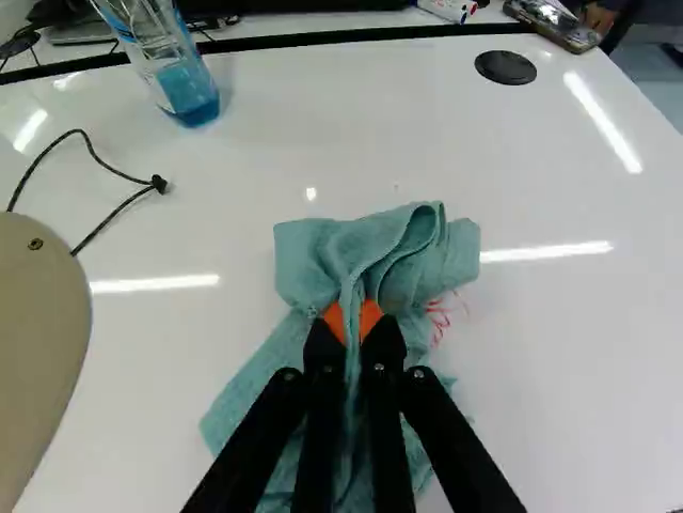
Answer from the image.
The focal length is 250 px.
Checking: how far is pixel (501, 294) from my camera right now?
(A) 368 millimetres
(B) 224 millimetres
(B) 224 millimetres
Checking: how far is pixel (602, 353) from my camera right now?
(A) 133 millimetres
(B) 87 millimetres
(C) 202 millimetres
(C) 202 millimetres
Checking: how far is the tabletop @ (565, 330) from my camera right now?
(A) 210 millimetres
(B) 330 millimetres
(A) 210 millimetres
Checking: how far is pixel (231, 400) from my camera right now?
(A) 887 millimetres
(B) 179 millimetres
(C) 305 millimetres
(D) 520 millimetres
(B) 179 millimetres
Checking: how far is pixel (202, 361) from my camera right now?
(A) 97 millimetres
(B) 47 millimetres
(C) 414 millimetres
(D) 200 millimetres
(D) 200 millimetres
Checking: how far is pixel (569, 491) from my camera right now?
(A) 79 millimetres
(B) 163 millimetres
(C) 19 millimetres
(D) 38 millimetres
(B) 163 millimetres
